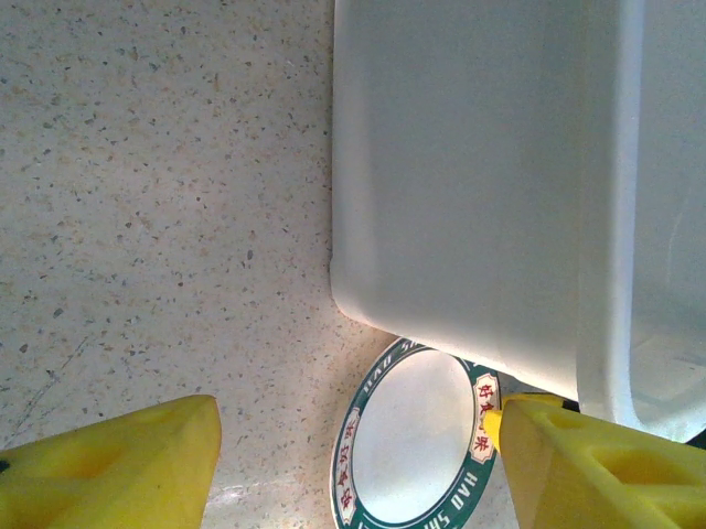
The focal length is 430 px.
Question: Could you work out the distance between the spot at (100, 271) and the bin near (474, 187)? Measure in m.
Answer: 0.172 m

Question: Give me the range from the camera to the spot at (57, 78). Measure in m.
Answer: 0.185 m

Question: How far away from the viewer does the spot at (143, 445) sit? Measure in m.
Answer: 0.068 m

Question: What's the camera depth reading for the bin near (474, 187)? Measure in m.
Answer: 0.174 m

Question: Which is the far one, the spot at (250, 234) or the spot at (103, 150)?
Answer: the spot at (250, 234)

